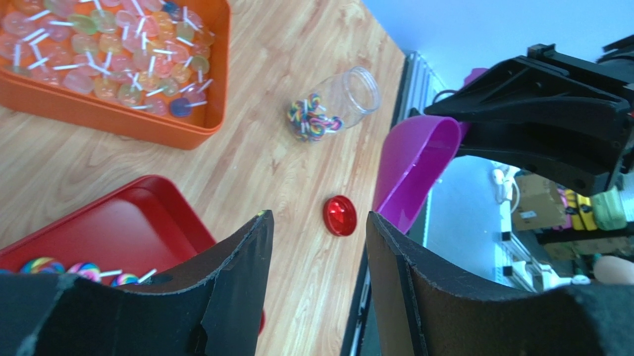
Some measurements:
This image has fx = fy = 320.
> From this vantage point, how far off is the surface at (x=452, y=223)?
29.7 in.
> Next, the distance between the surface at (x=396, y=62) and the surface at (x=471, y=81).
21.5 in.
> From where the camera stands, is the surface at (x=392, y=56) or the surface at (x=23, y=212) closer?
The surface at (x=23, y=212).
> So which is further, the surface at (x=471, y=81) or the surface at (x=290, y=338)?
The surface at (x=290, y=338).
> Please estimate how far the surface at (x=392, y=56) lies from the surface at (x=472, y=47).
9.0 in.
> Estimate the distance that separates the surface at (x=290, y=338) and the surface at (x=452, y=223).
20.0 in.
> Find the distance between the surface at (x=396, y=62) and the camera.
30.3 in.
